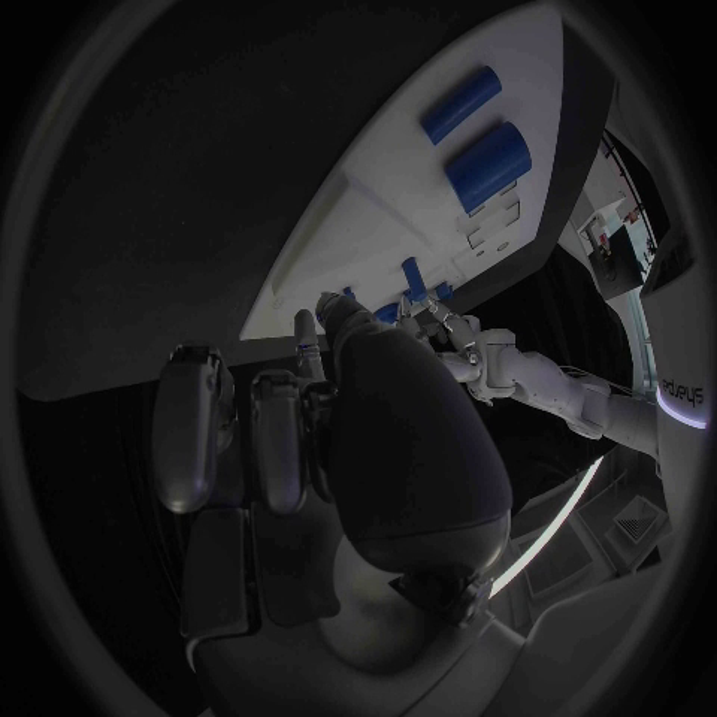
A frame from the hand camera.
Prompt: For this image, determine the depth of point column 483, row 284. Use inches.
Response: Close to 17.1 inches.

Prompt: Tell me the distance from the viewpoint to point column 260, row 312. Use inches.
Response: I'd say 7.9 inches.

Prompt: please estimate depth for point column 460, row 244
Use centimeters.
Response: 22.2 centimeters.

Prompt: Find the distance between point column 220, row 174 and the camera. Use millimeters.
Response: 75 millimeters.

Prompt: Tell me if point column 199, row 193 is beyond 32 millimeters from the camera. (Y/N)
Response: Y.

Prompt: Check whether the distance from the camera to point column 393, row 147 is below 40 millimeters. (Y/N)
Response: N.

